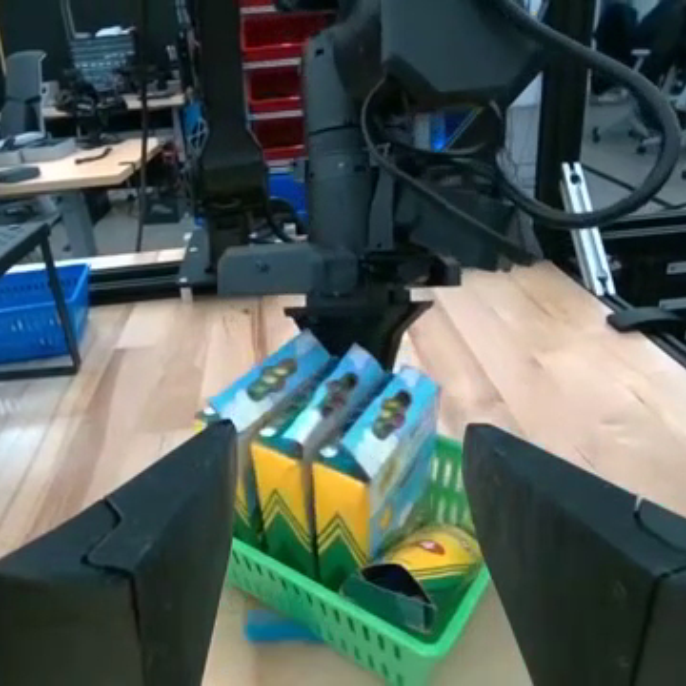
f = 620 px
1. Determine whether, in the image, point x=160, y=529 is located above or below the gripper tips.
below
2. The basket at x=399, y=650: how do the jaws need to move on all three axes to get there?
29 mm right; 138 mm down; 89 mm forward
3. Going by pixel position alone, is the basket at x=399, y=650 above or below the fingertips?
below
